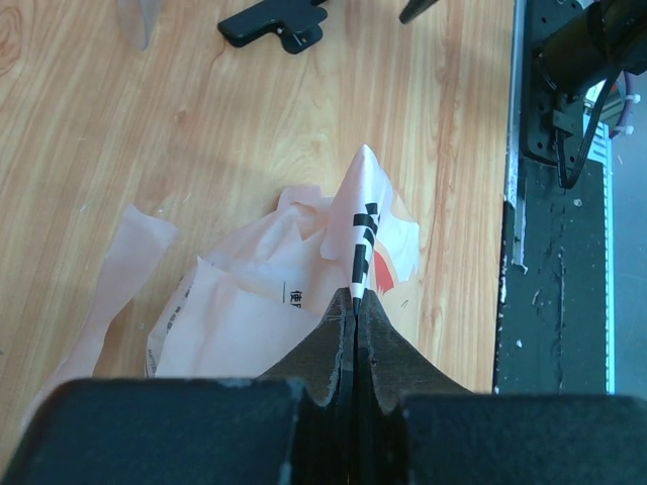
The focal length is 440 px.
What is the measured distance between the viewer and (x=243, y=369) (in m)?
0.15

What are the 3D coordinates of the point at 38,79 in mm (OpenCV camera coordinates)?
(-164, -94, 266)

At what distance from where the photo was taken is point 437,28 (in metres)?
0.38

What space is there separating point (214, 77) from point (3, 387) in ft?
0.71

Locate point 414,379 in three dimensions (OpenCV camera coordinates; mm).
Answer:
(17, 25, 79)

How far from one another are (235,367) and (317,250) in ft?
0.17

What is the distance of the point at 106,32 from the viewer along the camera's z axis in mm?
284

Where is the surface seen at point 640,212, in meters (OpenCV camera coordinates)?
(0.323, -0.031, 0.417)

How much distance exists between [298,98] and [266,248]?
7.38 inches

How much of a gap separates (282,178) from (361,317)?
0.20m

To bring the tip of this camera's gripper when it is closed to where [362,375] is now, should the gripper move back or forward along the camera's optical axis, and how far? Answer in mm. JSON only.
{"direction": "back", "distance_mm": 63}

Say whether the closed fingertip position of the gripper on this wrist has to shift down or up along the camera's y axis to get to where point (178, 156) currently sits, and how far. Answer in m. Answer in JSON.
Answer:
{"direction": "up", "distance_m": 0.073}

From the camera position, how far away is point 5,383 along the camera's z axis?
23.1cm

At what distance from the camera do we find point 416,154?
0.34 m

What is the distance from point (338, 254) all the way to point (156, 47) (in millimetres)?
227

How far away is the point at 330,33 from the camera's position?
34.0 centimetres

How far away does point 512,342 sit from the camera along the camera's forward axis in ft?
1.11

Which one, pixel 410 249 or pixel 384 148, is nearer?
pixel 410 249

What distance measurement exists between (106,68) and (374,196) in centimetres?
22.2

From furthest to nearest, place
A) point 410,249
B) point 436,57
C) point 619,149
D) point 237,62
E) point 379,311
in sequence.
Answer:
point 619,149, point 436,57, point 237,62, point 410,249, point 379,311

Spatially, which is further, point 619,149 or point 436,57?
point 619,149

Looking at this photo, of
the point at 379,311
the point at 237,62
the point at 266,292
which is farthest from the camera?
the point at 237,62

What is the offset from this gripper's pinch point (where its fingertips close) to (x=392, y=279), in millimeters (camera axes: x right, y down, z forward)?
(17, -4, 26)

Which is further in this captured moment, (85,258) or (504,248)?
(504,248)

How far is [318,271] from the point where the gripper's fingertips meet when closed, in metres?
0.02

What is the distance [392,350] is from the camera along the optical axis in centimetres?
9.6

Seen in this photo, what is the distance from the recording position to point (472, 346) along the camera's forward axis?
32.6cm
